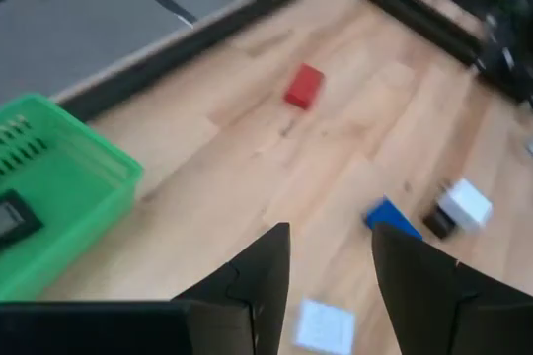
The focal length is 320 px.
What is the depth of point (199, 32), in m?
0.398
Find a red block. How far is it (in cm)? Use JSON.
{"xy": [302, 90], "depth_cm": 39.8}
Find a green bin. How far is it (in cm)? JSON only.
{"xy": [74, 177], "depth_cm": 27.9}
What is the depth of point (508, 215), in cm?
41.6
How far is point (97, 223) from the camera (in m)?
0.240
